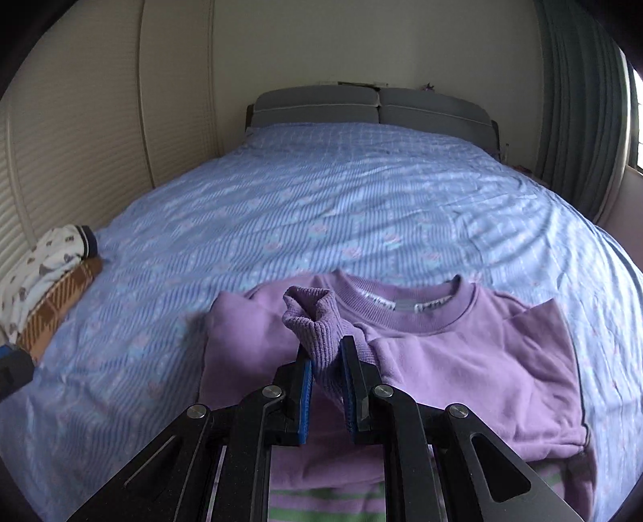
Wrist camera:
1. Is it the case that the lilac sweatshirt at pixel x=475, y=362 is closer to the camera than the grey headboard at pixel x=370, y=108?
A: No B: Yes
B
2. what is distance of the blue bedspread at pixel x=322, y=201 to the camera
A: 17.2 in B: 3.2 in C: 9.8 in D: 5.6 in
A
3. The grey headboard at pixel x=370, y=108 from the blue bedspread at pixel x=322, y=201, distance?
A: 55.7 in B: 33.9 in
A
